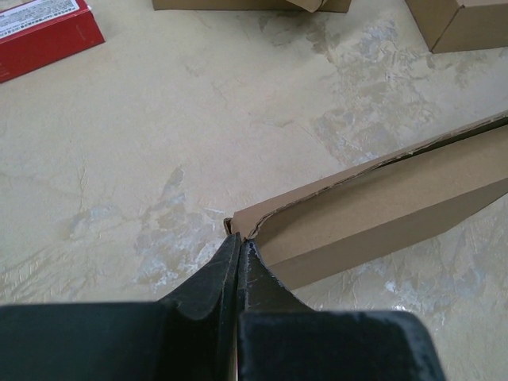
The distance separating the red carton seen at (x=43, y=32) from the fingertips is 35.5 cm.
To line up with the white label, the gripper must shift left.
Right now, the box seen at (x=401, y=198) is 8.3 cm from the gripper tips.
